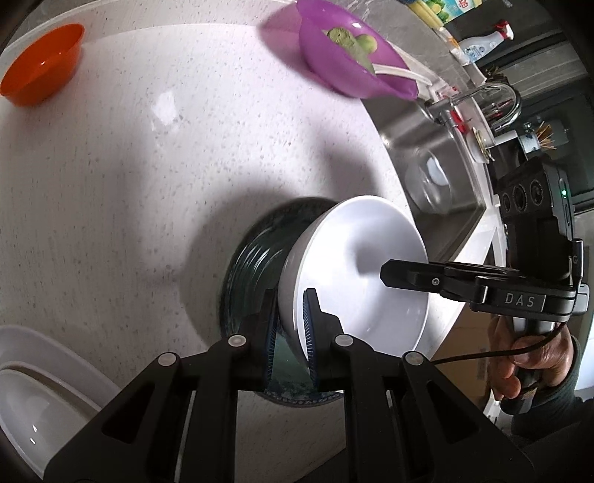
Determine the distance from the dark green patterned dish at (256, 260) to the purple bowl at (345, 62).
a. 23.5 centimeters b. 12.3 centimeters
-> a. 23.5 centimeters
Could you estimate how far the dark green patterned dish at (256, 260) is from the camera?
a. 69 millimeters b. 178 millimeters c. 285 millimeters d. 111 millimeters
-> b. 178 millimeters
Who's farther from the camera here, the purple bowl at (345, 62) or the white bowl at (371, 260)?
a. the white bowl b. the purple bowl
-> b. the purple bowl
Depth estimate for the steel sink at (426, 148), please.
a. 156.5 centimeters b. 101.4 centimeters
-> b. 101.4 centimeters
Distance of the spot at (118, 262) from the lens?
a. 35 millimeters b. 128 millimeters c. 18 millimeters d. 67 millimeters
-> b. 128 millimeters
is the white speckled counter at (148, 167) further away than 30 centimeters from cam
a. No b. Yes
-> a. No
